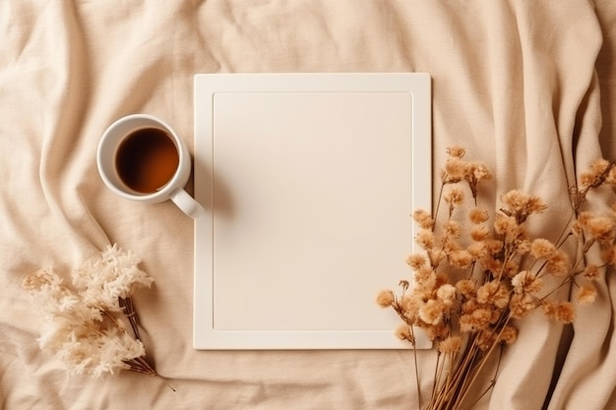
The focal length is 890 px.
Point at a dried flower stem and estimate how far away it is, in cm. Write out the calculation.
Location: (145, 369)
Edges: (124, 360), (175, 390)
Size in pixels = √((175 - 124)² + (390 - 360)²) = 59 px
Real size ≈ 5.6 cm
Depth = focal length × real size / size in pixels = 890 × 5.6 / 59 = 84.5 cm
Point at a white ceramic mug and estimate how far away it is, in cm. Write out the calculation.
Location: (169, 181)
Edges: (106, 129), (203, 211)
Size in pixels = √((203 - 106)² + (211 - 129)²) = 127 px
Real size ≈ 11.6 cm
Depth = focal length × real size / size in pixels = 890 × 11.6 / 127 = 81.3 cm
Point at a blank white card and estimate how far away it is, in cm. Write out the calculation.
Location: (306, 205)
Edges: (271, 347), (339, 76)
Size in pixels = √((339 - 271)² + (347 - 76)²) = 279 px
Real size ≈ 26.7 cm
Depth = focal length × real size / size in pixels = 890 × 26.7 / 279 = 85.2 cm
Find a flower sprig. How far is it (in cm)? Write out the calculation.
Location: (92, 314)
Edges: (77, 268), (112, 373)
Size in pixels = √((112 - 77)² + (373 - 268)²) = 111 px
Real size ≈ 10.2 cm
Depth = focal length × real size / size in pixels = 890 × 10.2 / 111 = 81.8 cm
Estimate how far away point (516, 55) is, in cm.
84.8
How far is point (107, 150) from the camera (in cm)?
81.5
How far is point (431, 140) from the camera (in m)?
0.852
